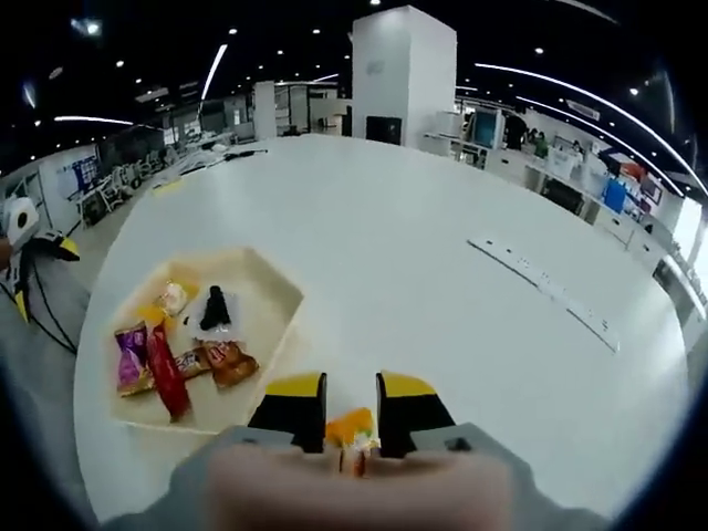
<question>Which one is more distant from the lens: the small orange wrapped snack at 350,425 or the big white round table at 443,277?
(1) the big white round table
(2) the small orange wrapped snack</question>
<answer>(1)</answer>
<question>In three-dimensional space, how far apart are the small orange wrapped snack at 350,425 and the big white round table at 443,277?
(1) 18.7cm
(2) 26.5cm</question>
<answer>(1)</answer>
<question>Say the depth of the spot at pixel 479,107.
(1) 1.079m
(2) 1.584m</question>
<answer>(2)</answer>
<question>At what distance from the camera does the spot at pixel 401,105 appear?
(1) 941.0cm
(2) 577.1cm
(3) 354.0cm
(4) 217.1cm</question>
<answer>(4)</answer>
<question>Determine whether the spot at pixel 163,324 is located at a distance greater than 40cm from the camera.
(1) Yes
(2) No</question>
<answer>(2)</answer>
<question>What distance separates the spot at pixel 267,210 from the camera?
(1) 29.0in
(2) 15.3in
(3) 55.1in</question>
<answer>(2)</answer>
